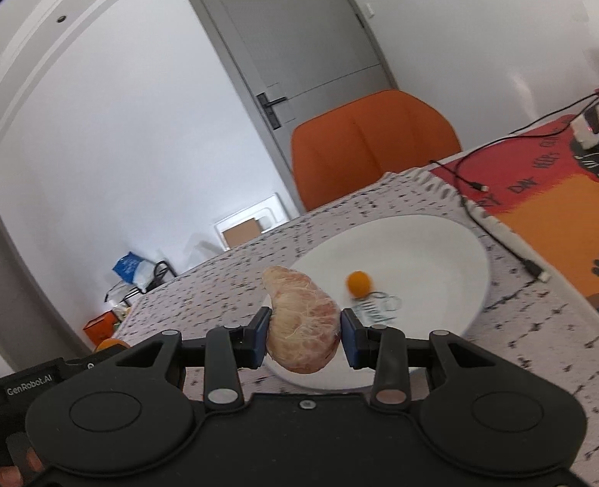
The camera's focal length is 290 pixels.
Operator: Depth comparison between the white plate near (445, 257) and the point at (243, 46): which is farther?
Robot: the point at (243, 46)
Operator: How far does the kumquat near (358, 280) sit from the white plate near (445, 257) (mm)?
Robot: 83 millimeters
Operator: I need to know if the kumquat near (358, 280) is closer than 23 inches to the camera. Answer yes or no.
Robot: yes
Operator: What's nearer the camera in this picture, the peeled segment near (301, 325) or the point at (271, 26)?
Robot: the peeled segment near (301, 325)
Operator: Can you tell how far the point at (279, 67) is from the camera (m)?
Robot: 1.453 meters
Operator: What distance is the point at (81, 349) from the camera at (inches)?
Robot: 80.7 inches
